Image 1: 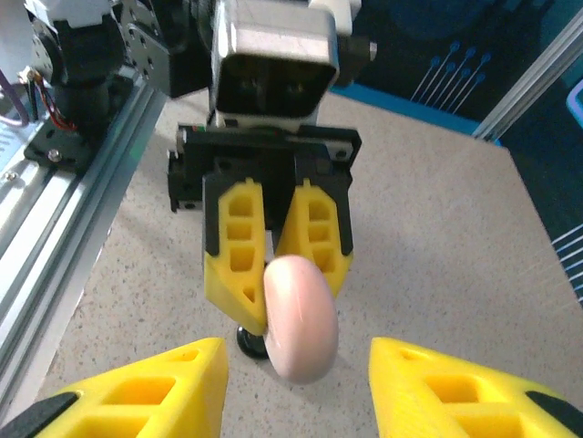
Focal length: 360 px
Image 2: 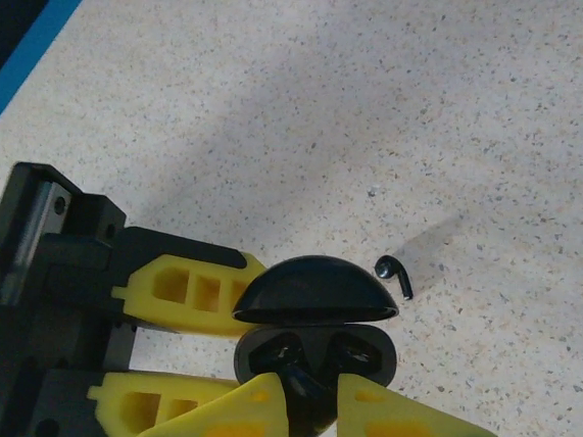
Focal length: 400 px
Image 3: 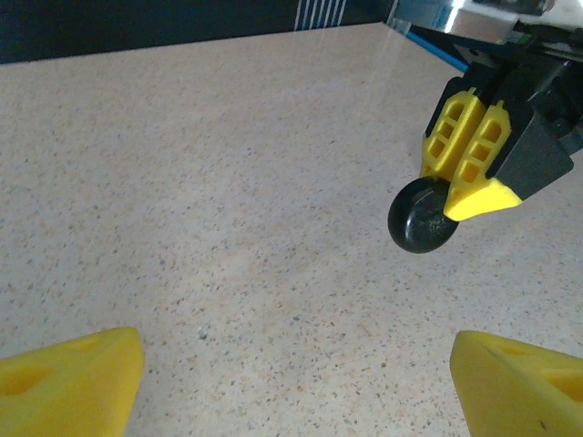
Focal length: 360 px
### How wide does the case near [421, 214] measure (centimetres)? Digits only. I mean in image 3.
3.2

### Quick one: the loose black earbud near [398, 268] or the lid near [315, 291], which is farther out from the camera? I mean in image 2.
loose black earbud

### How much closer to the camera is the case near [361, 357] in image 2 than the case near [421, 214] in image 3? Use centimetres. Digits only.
9.0

